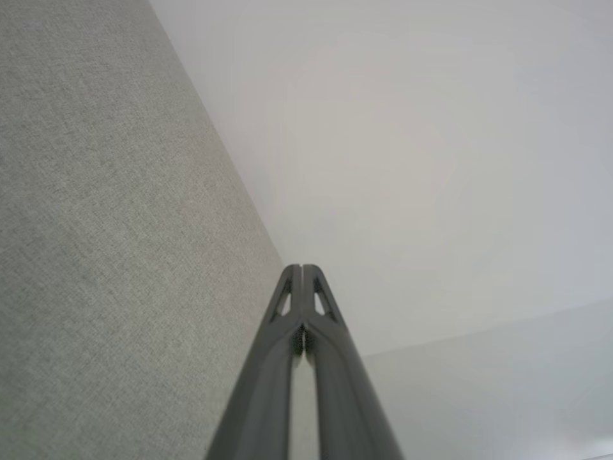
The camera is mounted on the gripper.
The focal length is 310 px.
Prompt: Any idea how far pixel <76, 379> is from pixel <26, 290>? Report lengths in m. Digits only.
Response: 0.050

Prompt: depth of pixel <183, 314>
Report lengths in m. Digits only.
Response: 0.233

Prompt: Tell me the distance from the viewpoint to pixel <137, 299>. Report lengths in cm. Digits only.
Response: 19.9

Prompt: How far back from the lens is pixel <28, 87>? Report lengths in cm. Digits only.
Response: 17.7

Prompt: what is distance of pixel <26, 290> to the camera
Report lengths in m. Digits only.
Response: 0.143

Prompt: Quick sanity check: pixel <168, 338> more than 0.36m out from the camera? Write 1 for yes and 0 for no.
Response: 0

